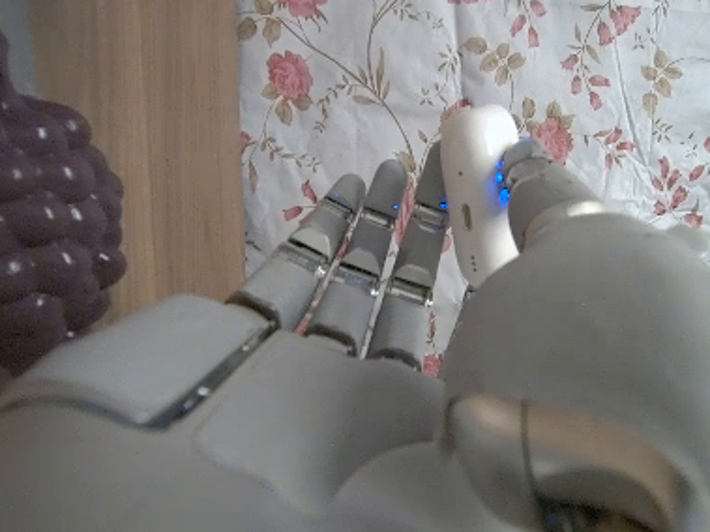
Which lies at a shorter distance from the camera: the surface at (x=165, y=19) or the surface at (x=602, y=51)?
surface at (x=165, y=19)

How far is the surface at (x=259, y=85) from where the picture was taken (centimeters)? Leave out the unit.
49.2

the surface at (x=132, y=124) further from lens than the surface at (x=55, y=4)
True or false?
true

Find the distance between the surface at (x=165, y=19) and the surface at (x=602, y=51). Answer in centimeters. Leave out the unit.
44.5

